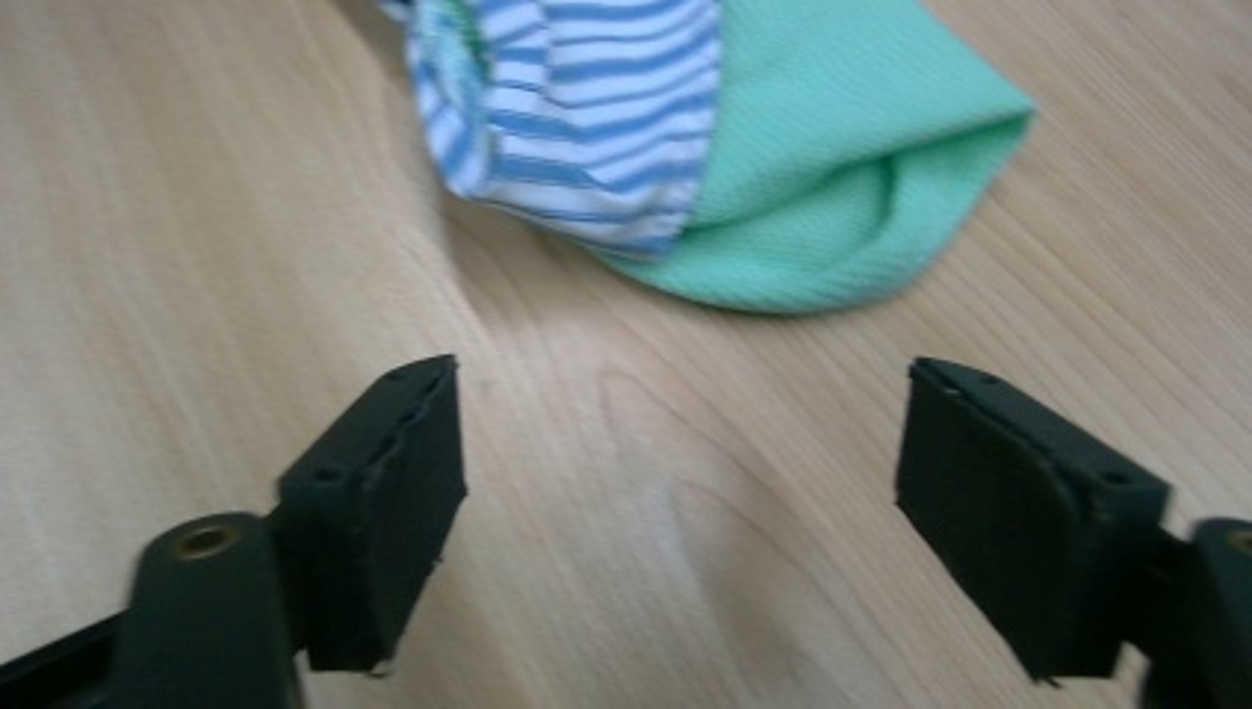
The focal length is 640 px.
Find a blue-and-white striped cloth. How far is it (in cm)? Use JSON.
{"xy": [568, 84], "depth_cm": 14.3}
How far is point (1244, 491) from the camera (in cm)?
14.9
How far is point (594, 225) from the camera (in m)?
0.135
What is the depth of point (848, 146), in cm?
15.1
